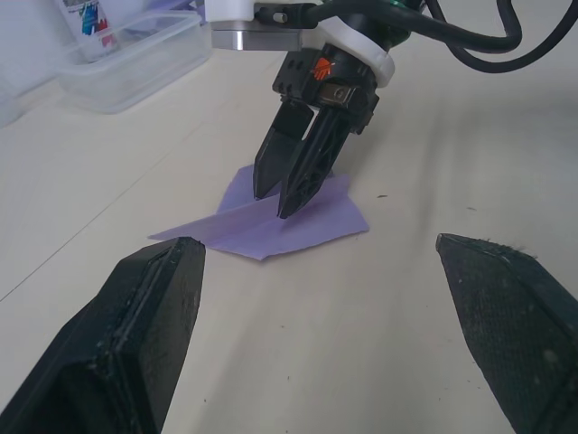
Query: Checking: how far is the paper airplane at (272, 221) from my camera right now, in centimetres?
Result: I'd say 26 centimetres.
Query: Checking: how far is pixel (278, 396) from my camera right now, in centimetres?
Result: I'd say 18 centimetres.
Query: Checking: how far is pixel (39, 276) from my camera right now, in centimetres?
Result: I'd say 29 centimetres.
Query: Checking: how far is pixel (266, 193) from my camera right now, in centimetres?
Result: I'd say 26 centimetres.
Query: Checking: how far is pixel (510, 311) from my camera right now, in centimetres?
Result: I'd say 7 centimetres.
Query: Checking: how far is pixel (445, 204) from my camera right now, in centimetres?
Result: I'd say 25 centimetres.
